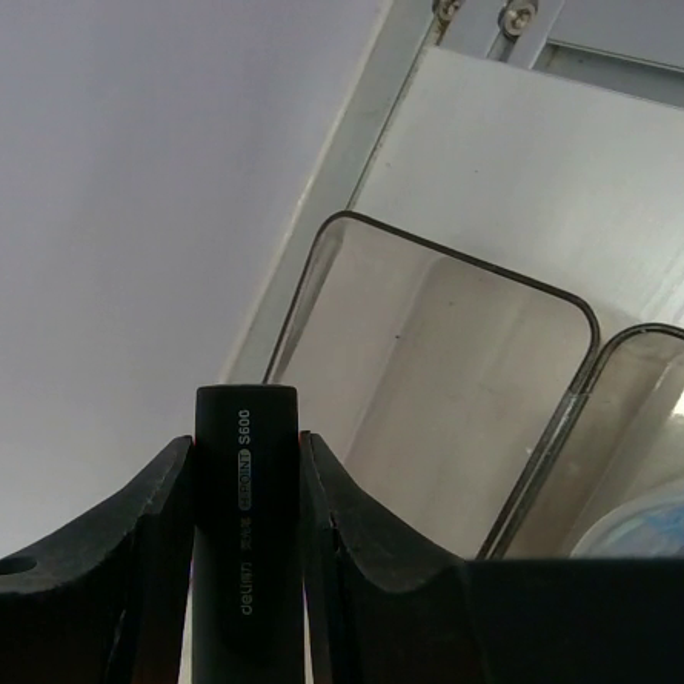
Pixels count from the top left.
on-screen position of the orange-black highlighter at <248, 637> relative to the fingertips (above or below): Below.
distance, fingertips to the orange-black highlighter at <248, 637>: 4.3 cm.
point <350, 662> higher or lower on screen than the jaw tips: Lower.
